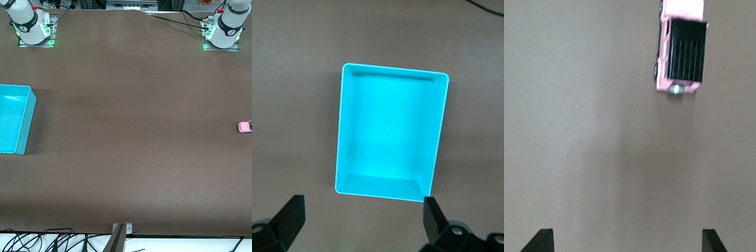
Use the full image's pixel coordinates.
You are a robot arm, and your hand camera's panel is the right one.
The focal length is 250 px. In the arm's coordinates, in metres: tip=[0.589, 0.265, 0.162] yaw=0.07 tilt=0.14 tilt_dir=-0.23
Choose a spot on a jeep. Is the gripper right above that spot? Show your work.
Jeep: pixel (680, 43)
Where the gripper would land: (619, 170)
Error right in the picture ~ 0.072 m
Error up in the picture ~ 0.150 m
Picture right, in the arm's axes = (cos(yaw), sin(yaw)) = (cos(0.07), sin(0.07)) = (0.998, 0.070)
Picture up, in the arm's axes = (-sin(yaw), cos(yaw)) = (-0.070, 0.998)
Move = error right * picture right + error up * picture up = 0.072 * (0.998, 0.070) + 0.150 * (-0.070, 0.998) = (0.061, 0.155) m
New position = tip + move = (0.589, 0.265) + (0.061, 0.155) = (0.650, 0.420) m
Length of the move = sqrt(0.061**2 + 0.155**2) = 0.167 m
Lined up (within 0.02 m)? 0.167 >= 0.02, so no
